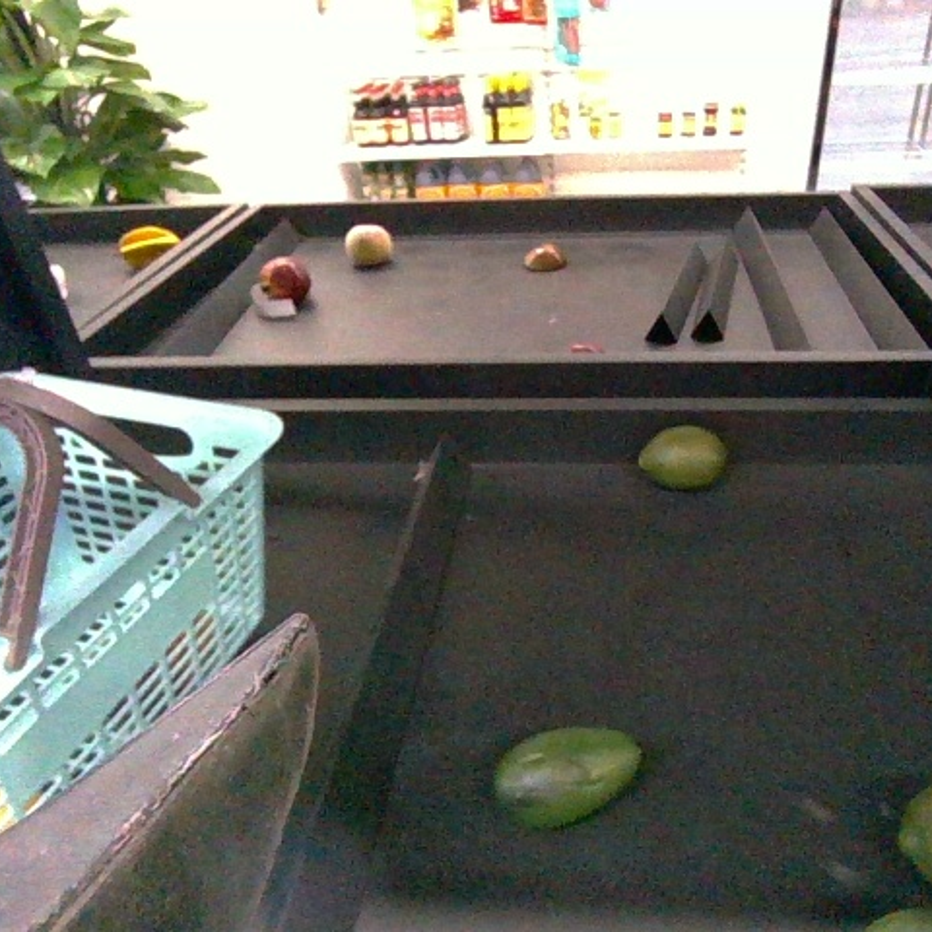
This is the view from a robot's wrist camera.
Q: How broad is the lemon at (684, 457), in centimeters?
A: 9.1 cm.
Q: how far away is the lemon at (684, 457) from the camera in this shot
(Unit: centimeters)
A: 81.3 cm.
